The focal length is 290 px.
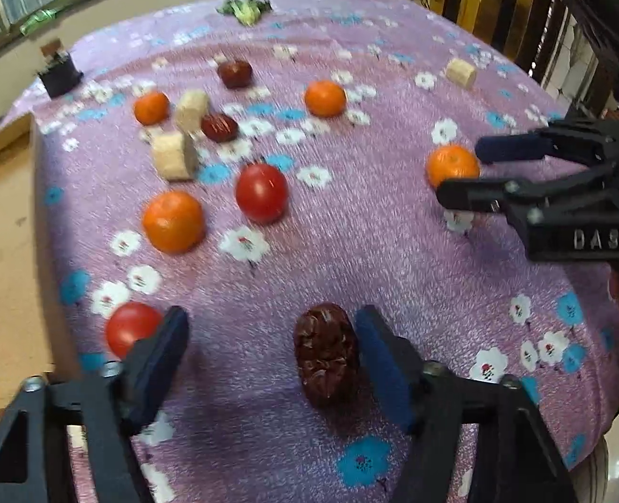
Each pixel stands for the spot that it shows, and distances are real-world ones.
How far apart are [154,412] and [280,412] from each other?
61mm

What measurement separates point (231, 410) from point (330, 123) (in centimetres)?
20.6

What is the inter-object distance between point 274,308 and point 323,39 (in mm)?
354

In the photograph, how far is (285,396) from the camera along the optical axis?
0.12 m

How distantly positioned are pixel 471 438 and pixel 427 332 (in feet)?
0.20

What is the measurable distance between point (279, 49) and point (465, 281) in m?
0.28

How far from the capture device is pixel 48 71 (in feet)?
0.71

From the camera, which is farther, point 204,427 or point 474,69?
point 474,69

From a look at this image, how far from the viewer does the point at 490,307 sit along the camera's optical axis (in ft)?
0.47

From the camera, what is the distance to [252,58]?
0.27 meters

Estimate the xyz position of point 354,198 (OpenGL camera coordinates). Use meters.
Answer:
(0.028, 0.032, -0.176)

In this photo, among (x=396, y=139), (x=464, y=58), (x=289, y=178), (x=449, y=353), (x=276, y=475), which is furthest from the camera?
(x=464, y=58)

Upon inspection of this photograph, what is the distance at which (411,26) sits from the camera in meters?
0.40

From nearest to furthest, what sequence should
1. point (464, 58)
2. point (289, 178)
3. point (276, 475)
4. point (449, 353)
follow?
point (276, 475) < point (449, 353) < point (289, 178) < point (464, 58)

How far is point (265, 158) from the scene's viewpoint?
19.1 cm

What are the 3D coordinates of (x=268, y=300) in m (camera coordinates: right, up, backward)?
(-0.020, -0.024, -0.140)

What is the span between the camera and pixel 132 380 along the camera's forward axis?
6.5 centimetres

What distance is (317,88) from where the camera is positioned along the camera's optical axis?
0.20 m

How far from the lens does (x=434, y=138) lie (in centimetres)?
21.1

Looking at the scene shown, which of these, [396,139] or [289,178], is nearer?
[289,178]

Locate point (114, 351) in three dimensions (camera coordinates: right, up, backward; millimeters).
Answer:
(-83, -46, -102)

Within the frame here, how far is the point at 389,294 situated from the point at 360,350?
1.72 inches

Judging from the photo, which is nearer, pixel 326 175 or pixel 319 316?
pixel 319 316
